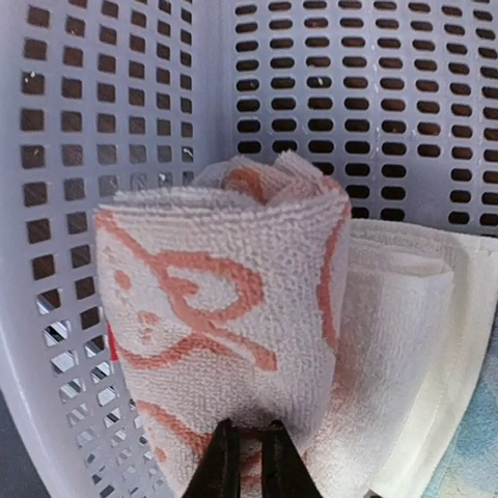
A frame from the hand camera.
Distance from the fingertips to the rabbit-print peach towel near (222,296): 4.7 cm.
